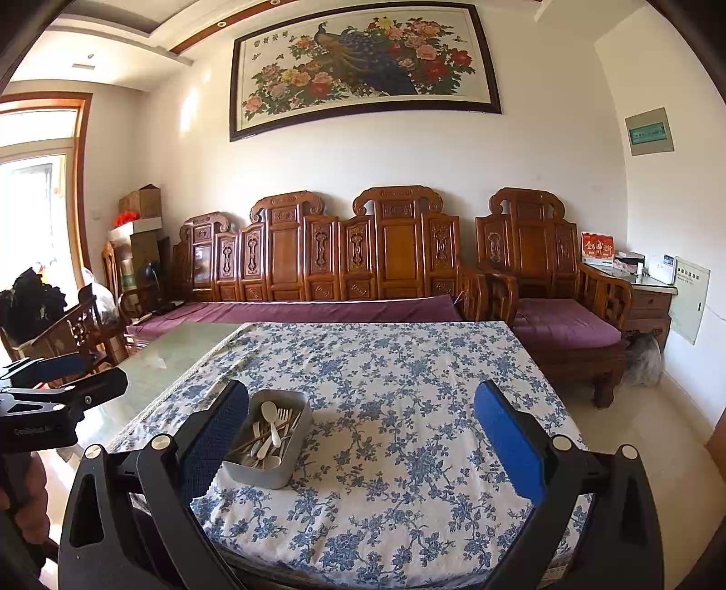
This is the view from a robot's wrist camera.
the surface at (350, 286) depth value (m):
1.64
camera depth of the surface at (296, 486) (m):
0.37
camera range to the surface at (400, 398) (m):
0.59
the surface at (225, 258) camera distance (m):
1.79
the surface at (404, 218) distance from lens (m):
1.54
